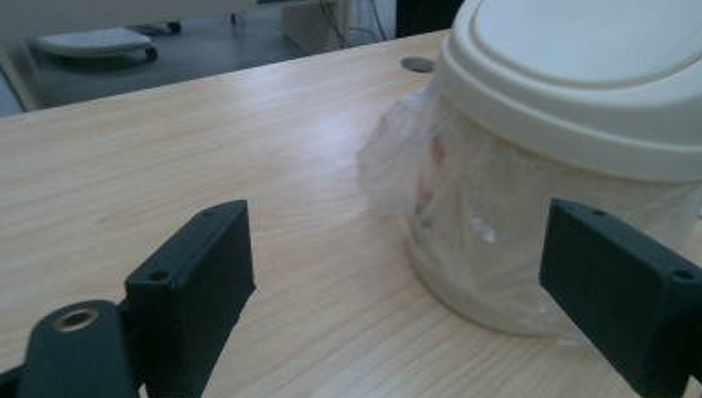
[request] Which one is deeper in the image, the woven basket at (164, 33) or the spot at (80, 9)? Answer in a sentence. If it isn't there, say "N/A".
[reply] N/A
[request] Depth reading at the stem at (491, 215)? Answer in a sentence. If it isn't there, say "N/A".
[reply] N/A
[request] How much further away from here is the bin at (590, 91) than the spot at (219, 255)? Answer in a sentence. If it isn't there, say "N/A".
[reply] The bin at (590, 91) is 57 mm farther back.
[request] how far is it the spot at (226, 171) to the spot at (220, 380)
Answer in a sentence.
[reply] That's roughly 172 mm.
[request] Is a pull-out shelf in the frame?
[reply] No.
